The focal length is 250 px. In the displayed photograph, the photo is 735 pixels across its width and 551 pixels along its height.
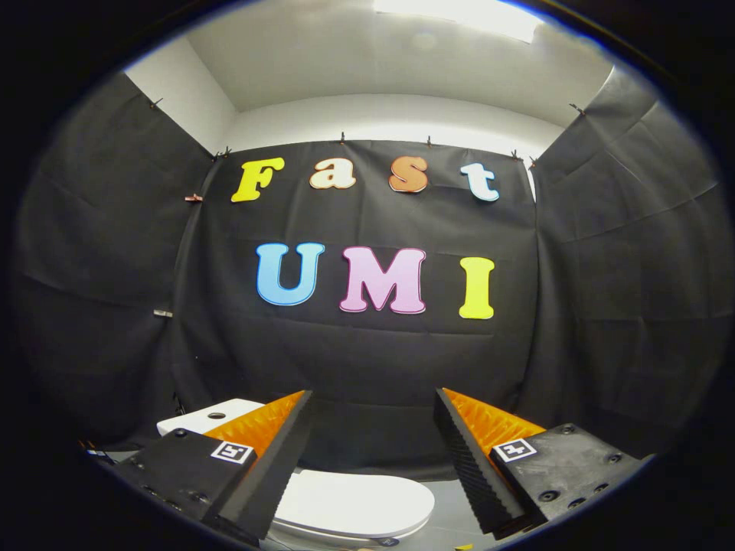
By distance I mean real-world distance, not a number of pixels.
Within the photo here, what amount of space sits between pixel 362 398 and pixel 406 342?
0.329 meters

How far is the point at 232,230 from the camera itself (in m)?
1.223

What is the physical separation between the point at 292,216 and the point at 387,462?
144.3cm

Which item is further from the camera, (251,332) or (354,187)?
(354,187)

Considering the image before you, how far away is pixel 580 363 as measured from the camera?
65.1 cm

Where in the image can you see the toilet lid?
(356, 501)

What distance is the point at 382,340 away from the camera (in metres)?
0.996

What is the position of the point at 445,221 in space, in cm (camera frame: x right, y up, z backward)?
(37.8, 30.7, -116.7)

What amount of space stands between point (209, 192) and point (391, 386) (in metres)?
1.673

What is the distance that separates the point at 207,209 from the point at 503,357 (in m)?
1.861

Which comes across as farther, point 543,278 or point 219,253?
point 219,253

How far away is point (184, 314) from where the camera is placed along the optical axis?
3.585 ft

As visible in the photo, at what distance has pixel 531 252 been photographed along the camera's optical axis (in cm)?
109.1

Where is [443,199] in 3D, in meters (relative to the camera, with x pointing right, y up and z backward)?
(0.392, 0.460, -1.215)

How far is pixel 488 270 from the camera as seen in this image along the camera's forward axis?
1073 mm

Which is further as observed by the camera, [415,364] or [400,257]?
[400,257]

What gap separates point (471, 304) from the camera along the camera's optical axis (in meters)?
1.027

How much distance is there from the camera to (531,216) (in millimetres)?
1162

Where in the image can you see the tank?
(207,417)
